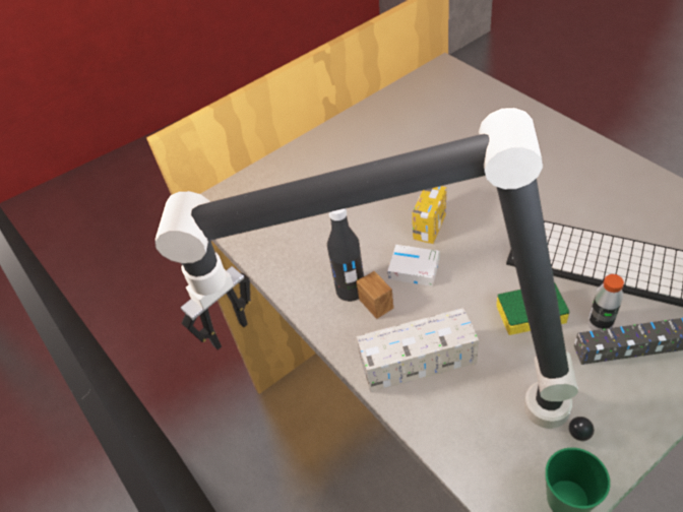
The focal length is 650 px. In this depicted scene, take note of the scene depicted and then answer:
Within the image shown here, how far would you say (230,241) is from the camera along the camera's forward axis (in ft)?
4.610

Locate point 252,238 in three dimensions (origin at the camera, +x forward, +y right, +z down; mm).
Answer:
(1403, -193, -39)

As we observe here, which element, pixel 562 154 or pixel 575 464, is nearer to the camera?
pixel 575 464

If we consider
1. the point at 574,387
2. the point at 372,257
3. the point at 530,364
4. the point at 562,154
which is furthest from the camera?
the point at 562,154

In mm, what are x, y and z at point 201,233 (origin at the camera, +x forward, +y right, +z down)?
(710, -154, -25)

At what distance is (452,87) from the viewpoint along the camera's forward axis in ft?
5.484

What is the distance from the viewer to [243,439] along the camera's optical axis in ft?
6.794

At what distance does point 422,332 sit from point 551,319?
11.72 inches

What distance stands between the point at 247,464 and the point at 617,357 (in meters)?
1.278

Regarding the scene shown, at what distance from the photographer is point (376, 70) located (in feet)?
5.422

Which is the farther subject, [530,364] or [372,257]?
[372,257]

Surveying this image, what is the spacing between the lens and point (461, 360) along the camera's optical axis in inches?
44.13

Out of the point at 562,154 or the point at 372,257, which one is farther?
the point at 562,154

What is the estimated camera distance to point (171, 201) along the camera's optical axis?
0.730 m

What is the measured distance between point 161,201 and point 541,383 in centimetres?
222.1

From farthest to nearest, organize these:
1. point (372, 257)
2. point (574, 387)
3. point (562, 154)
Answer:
point (562, 154), point (372, 257), point (574, 387)

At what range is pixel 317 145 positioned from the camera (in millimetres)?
1582

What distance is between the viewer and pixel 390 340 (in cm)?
110.3

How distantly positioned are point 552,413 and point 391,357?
10.60 inches

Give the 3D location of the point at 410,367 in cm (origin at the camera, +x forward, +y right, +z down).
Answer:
(109.7, 11.6, 18.9)

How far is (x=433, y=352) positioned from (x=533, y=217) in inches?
16.90

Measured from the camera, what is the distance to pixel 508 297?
1183 mm

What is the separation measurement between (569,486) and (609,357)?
0.794ft
